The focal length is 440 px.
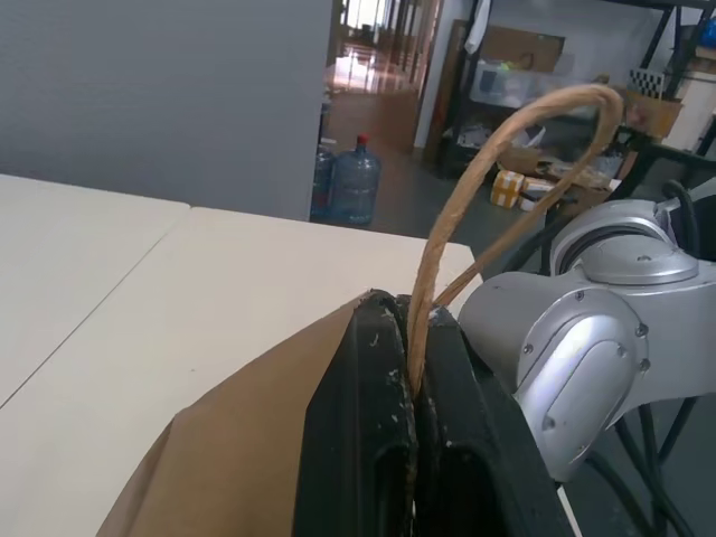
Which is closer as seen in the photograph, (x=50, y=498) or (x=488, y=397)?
(x=488, y=397)

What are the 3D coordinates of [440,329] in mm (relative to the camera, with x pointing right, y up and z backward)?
(13, -10, -74)

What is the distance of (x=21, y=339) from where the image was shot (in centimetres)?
35.1

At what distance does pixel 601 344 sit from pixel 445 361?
0.132 meters

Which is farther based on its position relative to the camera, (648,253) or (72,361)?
(72,361)

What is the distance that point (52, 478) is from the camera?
0.851ft

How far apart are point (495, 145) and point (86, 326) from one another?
1.333 ft

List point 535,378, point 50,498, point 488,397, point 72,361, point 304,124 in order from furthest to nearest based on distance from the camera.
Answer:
point 304,124 → point 72,361 → point 50,498 → point 535,378 → point 488,397

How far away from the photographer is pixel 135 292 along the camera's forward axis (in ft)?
1.395

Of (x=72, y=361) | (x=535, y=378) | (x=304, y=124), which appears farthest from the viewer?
(x=304, y=124)

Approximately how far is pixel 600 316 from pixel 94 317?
0.394 metres

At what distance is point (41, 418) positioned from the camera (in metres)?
0.292

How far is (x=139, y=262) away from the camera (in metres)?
0.471

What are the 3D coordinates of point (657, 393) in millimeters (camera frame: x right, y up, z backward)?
(133, -55, -195)

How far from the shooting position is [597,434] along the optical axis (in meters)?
0.183

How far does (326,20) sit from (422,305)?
709 millimetres

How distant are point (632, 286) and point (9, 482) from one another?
1.151ft

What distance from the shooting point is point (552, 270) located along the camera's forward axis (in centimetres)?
25.7

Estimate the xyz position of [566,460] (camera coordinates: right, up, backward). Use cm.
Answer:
(8.3, -7.6, -17.5)

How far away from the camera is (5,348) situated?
1.115 feet

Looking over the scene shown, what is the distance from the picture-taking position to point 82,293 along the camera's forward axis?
0.412 meters

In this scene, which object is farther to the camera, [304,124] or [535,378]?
[304,124]

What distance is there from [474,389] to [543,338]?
4.70 inches
